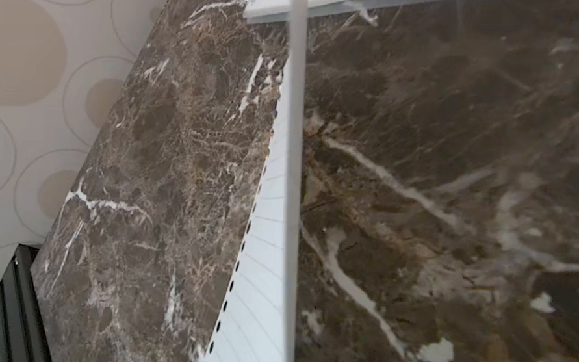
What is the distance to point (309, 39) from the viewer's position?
0.813 ft

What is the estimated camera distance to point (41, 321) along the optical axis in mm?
385

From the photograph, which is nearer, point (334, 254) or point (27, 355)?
point (334, 254)

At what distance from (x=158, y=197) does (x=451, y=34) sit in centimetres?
21.9

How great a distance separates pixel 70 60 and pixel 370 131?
0.400 m

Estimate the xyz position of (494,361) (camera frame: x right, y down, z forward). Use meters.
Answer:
(0.061, 0.049, 0.131)

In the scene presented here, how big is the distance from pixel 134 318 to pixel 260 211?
0.118m

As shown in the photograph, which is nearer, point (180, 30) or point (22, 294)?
point (180, 30)

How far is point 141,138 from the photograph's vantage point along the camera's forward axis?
1.198 feet

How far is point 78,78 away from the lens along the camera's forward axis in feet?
1.564

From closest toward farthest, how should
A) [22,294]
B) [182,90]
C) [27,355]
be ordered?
[182,90]
[27,355]
[22,294]

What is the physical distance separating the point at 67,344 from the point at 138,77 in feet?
0.751

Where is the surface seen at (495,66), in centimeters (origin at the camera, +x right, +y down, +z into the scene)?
(7.7, -4.0, 16.1)

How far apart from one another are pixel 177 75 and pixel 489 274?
293 millimetres

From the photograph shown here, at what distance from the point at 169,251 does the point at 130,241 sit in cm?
5.9

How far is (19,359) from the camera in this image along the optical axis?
0.379m

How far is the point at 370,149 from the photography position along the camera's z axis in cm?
19.0

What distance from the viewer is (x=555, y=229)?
0.131 m

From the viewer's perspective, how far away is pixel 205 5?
0.371 m

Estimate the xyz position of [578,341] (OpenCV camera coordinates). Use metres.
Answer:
(0.077, 0.040, 0.119)

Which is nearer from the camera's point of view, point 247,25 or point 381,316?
point 381,316

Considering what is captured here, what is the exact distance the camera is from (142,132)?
0.369 metres

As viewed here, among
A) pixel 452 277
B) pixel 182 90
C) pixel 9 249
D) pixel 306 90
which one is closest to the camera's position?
pixel 452 277
